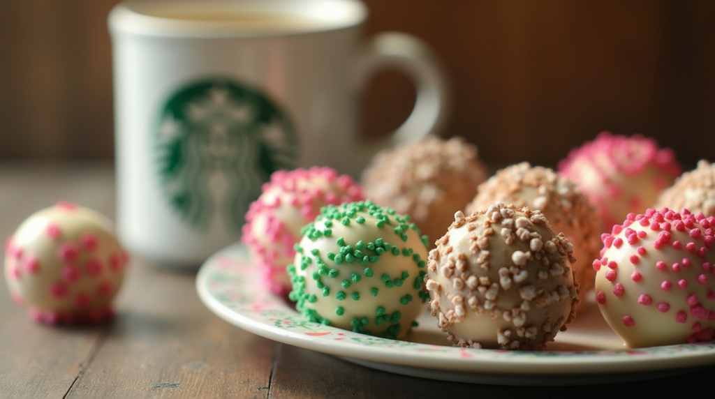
Quick one: depth of the white chocolate cake pop at [502, 279]? Roughly is fine.
0.34 m
how far past the pink sprinkled cake pop at [291, 217] is the surface at [291, 137], depth-wise
Roughly is fine.
0.07 m
distance from camera to the mug handle at [422, 78]? Roughly is fine.
0.52 m
